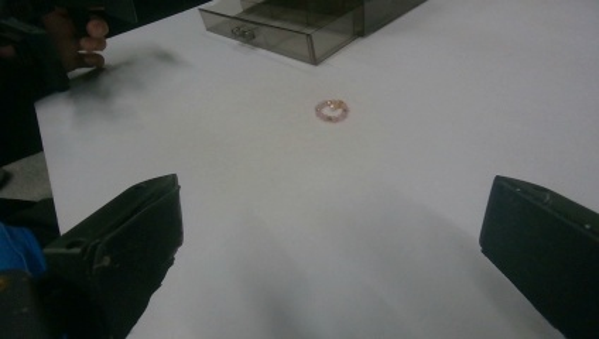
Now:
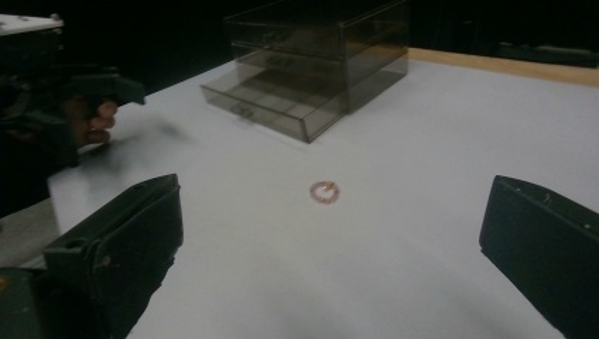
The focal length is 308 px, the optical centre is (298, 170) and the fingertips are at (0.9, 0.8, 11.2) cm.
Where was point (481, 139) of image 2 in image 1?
[515, 59]
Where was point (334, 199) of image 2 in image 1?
[342, 118]
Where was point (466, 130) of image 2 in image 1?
[499, 51]
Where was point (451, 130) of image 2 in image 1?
[481, 51]
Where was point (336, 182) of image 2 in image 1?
[345, 101]
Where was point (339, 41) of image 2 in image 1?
out of view
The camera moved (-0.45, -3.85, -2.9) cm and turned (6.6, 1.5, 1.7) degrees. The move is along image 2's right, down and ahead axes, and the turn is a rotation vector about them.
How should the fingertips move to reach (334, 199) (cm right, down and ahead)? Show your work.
In image 1: (342, 118)
Lens distortion: small
Corrected for the turn = (342, 118) rotated by (-6.6, -1.5, -1.7) degrees = (332, 153)
Parallax in y = 153 - 199 = -46 px
Pixels from centre = 153 - 170 = -17 px
Depth = (focal length · move down - pixels from centre · move ahead) / parallax = (308 · (-3.85) - (-17) · (-2.9)) / (-46) = (-1185.8 - 49.3) / (-46) = -1235.1 / (-46) = 26.8 cm
Right of the camera = (x - centre x) · depth / focal length = (334 - 298) · 26.8 / 308 = 3.1 cm
Down from the camera = (y - centre y) · depth / focal length = (199 - 170) · 26.8 / 308 = 2.5 cm
Offset = (right, down, depth) - fingertips = (3.1, 2.5, 26.8) - (0.9, 0.8, 11.2) = (2.2, 1.7, 15.6) cm
Between the fingers? no
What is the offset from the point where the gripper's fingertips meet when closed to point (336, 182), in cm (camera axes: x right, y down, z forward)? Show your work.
In image 1: (345, 101)
Lens distortion: small
Corrected for the turn = (345, 101) rotated by (-6.6, -1.5, -1.7) degrees = (334, 136)
Parallax in y = 136 - 182 = -46 px
Pixels from centre = 136 - 170 = -34 px
Depth = (focal length · move down - pixels from centre · move ahead) / parallax = (308 · (-3.85) - (-34) · (-2.9)) / (-46) = (-1185.8 - 98.6) / (-46) = -1284.4 / (-46) = 27.9 cm
Right of the camera = (x - centre x) · depth / focal length = (336 - 298) · 27.9 / 308 = 3.4 cm
Down from the camera = (y - centre y) · depth / focal length = (182 - 170) · 27.9 / 308 = 1.1 cm
Offset = (right, down, depth) - fingertips = (3.4, 1.1, 27.9) - (0.9, 0.8, 11.2) = (2.5, 0.3, 16.7) cm
Between the fingers? no
